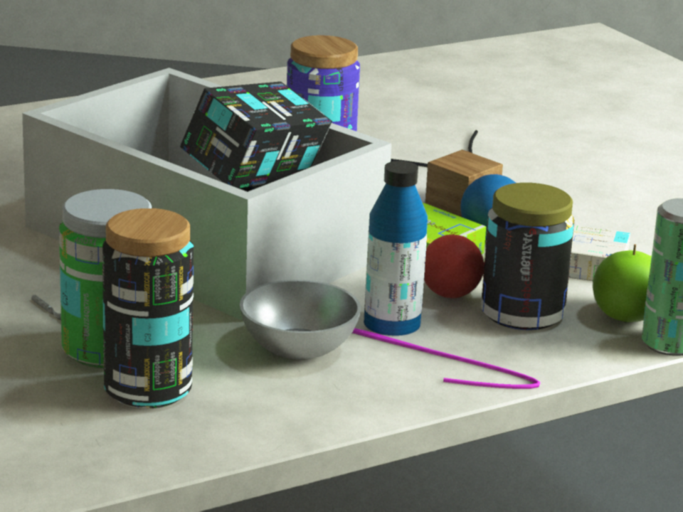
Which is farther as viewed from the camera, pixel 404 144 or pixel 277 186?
pixel 404 144

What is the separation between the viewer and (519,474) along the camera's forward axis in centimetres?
282.2

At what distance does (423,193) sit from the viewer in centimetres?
199.0

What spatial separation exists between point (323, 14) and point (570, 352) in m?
2.834

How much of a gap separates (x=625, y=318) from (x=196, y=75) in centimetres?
282.4

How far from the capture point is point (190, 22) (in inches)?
175.97

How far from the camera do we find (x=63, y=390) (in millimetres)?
1565

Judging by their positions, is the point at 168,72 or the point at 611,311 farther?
the point at 168,72

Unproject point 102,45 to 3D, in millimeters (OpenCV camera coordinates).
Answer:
(-578, -508, 4527)

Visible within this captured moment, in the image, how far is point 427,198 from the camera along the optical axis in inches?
76.36

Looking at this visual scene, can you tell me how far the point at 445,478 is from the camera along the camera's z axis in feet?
9.199

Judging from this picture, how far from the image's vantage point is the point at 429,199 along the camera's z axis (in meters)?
1.938

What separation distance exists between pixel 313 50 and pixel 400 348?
0.405 meters

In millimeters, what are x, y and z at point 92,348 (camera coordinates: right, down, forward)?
(-211, 78, 1590)

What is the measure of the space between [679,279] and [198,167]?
0.561 meters

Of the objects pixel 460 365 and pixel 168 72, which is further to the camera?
pixel 168 72

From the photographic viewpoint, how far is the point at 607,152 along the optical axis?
2125mm

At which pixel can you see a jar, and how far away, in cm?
(147,308), 149.8 cm
